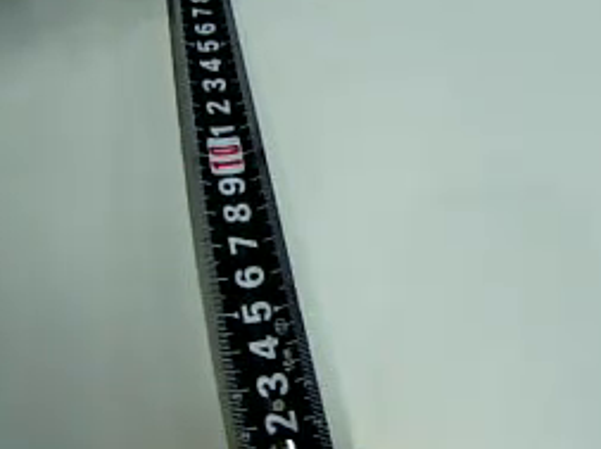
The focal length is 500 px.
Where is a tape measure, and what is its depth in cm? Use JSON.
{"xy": [260, 343], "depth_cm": 12.5}
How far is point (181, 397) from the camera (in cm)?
13.3
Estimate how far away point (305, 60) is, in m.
0.180
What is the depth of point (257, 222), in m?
0.139
